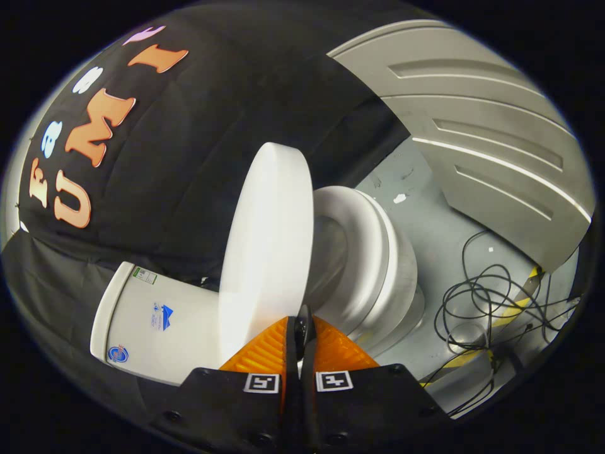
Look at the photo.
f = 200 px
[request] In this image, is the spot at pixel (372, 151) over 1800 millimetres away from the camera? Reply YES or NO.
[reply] NO
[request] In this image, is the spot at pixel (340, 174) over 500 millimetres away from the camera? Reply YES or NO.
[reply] YES
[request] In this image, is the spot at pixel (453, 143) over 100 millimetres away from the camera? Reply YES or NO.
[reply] YES
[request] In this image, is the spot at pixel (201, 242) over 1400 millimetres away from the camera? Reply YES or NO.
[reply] NO
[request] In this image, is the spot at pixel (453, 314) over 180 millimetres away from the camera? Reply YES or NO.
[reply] YES
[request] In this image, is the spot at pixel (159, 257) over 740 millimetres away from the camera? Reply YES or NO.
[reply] YES
